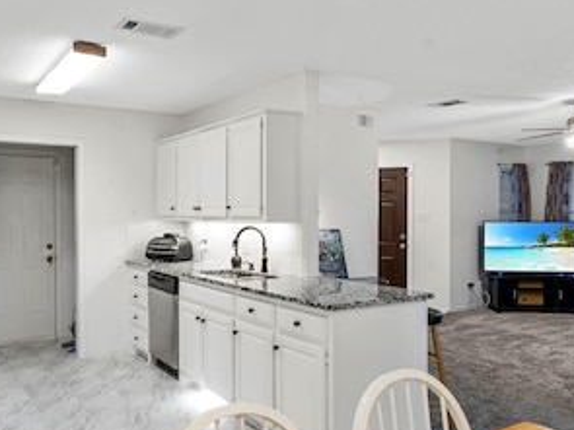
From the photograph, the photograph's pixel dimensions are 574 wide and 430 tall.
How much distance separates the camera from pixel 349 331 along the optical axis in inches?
115

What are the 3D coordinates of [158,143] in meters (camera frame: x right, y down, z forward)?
(-1.31, -0.72, 5.41)

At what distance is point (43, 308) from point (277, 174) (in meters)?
3.30

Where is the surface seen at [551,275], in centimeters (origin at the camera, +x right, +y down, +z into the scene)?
(350, 82, 789)

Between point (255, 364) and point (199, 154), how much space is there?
78.4 inches

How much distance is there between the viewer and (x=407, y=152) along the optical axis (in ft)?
26.6

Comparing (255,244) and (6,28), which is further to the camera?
(255,244)

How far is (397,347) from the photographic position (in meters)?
3.13

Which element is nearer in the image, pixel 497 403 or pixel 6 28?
pixel 6 28

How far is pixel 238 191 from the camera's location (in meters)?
4.18

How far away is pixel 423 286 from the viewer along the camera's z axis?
323 inches

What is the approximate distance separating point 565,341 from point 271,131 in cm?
429

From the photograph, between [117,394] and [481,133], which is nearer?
[117,394]

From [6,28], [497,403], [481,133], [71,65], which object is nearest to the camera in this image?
[6,28]

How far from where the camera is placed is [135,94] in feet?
15.3

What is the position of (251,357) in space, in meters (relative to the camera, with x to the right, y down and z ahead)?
(-0.24, 0.90, 3.45)

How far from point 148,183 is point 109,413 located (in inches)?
97.5

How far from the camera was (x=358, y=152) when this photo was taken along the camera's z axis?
556 cm

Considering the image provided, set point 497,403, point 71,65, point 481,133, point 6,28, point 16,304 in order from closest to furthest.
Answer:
point 6,28
point 71,65
point 497,403
point 16,304
point 481,133

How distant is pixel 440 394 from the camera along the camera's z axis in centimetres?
169

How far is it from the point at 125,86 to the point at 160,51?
103 cm

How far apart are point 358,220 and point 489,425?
236 cm

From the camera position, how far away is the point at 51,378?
4.35 meters
